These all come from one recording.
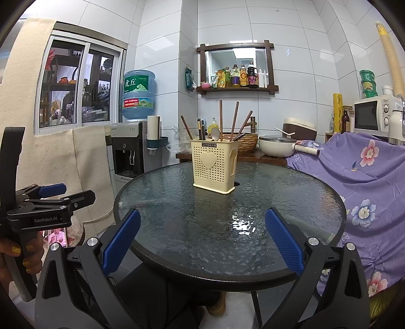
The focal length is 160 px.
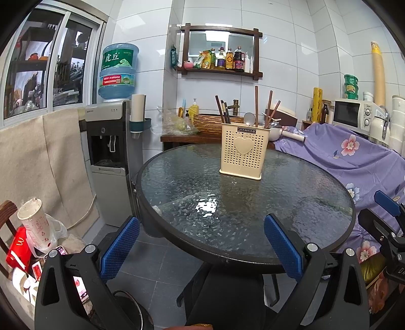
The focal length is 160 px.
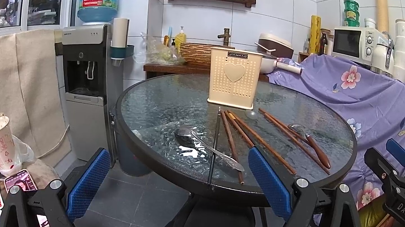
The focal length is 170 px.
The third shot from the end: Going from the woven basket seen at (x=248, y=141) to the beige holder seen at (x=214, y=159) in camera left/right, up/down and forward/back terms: 28.4 centimetres left, 13.6 centimetres down and 59.4 centimetres back.
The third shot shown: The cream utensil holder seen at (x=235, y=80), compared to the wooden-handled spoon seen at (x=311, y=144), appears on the left side in the image.
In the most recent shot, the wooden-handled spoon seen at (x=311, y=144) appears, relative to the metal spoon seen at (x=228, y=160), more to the right.
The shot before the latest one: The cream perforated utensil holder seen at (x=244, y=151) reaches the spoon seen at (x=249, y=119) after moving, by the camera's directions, 1.6 centimetres right, 9.5 centimetres up and 1.4 centimetres back.
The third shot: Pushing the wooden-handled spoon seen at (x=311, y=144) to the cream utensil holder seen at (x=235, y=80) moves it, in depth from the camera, farther
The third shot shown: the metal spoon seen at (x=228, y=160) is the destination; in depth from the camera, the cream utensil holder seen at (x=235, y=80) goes closer
